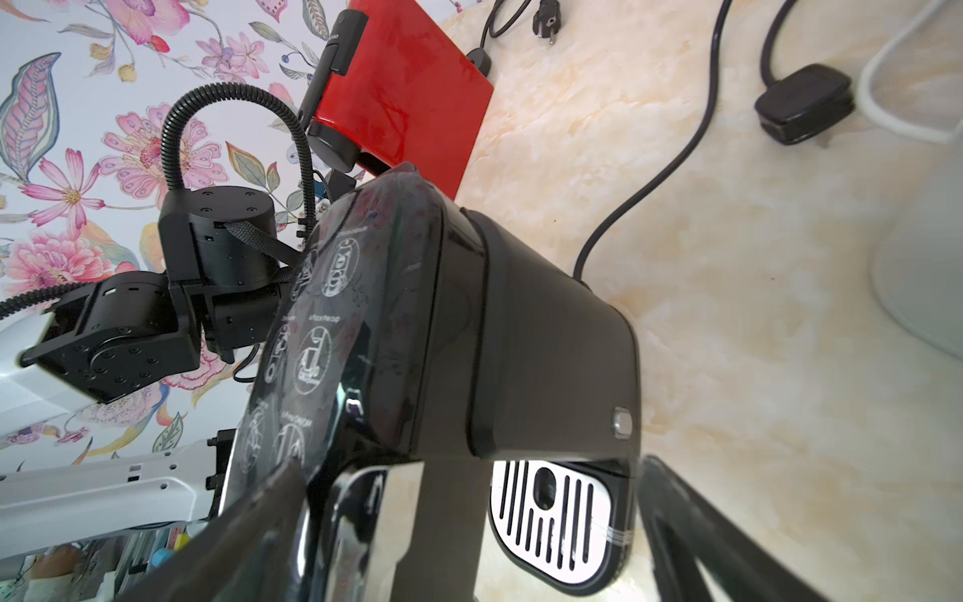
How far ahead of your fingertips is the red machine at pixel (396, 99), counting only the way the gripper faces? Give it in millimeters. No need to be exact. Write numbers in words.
four hundred two millimetres
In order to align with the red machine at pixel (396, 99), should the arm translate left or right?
left
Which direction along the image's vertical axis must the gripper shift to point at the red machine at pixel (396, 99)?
up
